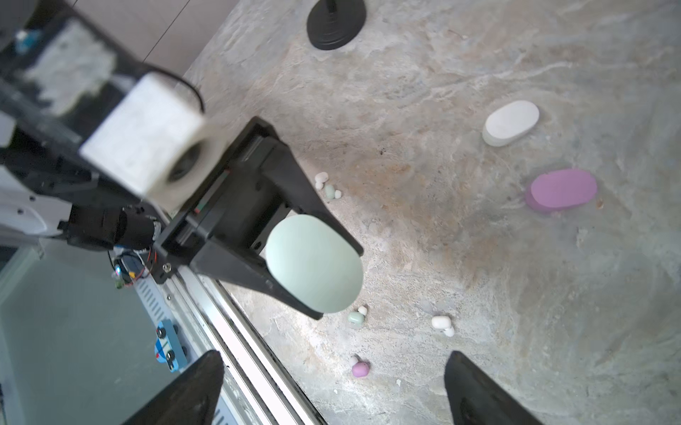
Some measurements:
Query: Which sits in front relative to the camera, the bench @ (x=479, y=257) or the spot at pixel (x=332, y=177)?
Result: the bench @ (x=479, y=257)
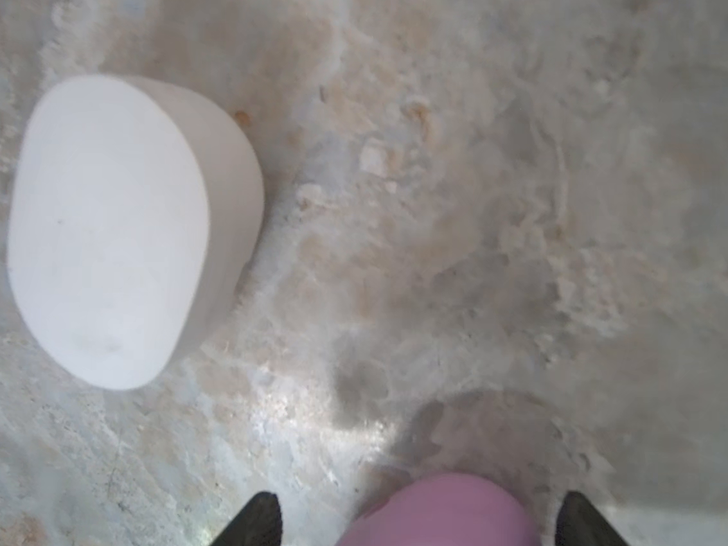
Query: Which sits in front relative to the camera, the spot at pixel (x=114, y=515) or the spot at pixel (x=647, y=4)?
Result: the spot at pixel (x=647, y=4)
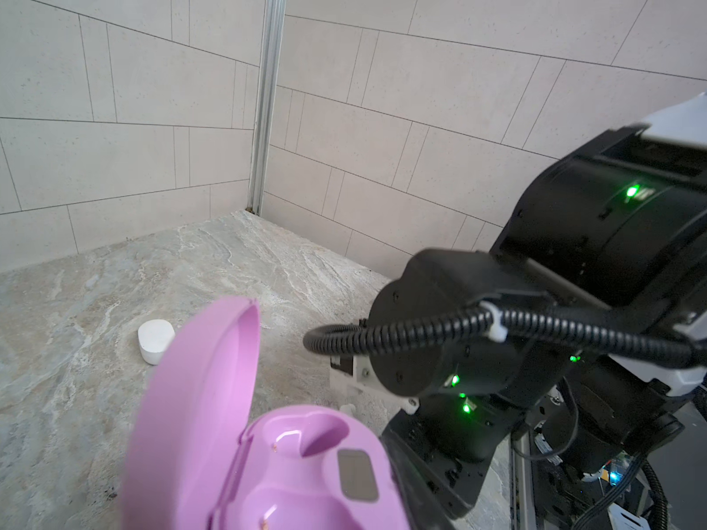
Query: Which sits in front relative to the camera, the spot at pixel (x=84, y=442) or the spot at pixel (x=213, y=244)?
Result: the spot at pixel (x=84, y=442)
